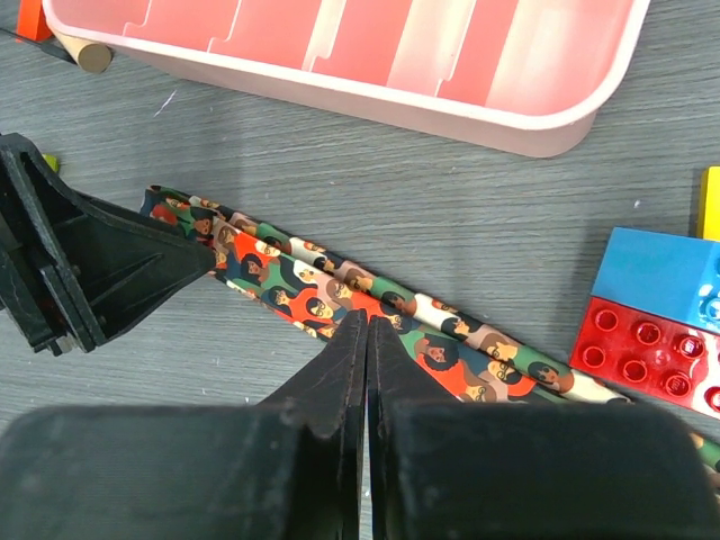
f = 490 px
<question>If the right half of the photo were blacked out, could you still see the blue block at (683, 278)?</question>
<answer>no</answer>
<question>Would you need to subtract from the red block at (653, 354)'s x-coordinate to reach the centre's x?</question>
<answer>yes</answer>
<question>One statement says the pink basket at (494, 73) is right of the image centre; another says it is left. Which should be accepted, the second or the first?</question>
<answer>the first</answer>
